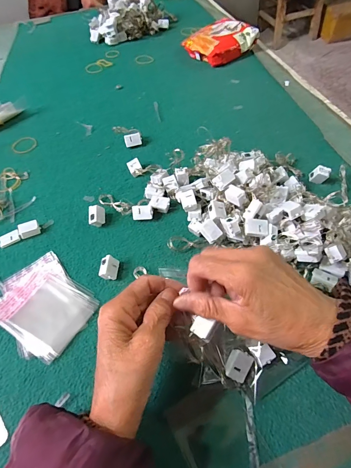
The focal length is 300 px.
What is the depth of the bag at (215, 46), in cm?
68.7
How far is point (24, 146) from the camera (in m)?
0.538
